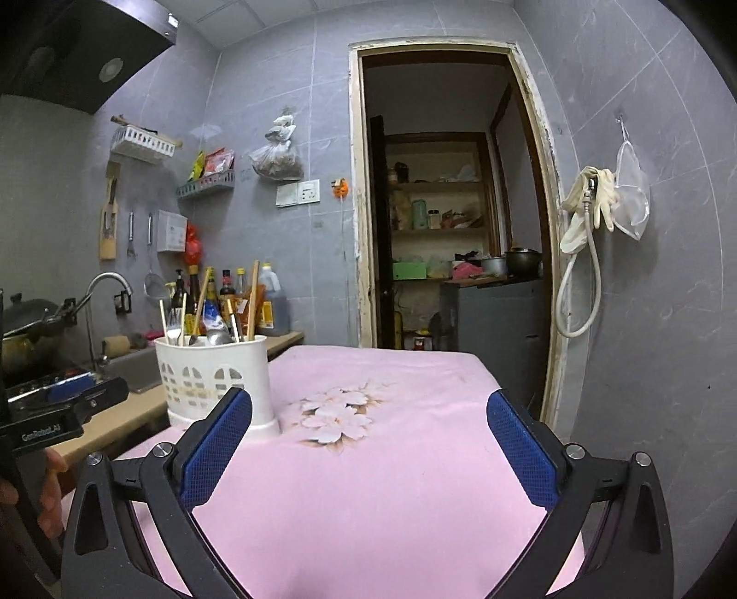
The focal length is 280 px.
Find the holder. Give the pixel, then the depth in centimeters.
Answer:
(213, 379), 29.6 centimeters

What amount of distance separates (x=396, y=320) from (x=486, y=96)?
1814mm

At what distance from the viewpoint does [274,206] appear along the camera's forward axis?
97.5cm

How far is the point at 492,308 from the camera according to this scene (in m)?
1.219

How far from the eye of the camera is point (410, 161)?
6.918 ft

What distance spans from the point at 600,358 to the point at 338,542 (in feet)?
3.202

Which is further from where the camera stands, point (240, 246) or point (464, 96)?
point (464, 96)

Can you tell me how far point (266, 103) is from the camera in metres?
0.931

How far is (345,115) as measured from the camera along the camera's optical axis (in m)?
0.888

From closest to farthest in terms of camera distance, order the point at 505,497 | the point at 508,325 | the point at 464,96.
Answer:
the point at 505,497 → the point at 508,325 → the point at 464,96

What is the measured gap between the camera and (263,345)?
1.051ft

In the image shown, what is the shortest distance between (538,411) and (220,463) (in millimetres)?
1258

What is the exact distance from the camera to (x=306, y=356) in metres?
0.655

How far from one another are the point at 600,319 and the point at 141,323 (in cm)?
160.5

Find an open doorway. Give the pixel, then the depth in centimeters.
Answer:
(456, 240), 212.3 centimeters

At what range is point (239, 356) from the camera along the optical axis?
299mm

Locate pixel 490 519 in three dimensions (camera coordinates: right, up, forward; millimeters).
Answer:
(101, -171, 165)

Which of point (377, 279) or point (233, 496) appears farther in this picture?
point (377, 279)

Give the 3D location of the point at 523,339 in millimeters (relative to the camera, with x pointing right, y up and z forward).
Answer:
(764, -152, 1217)
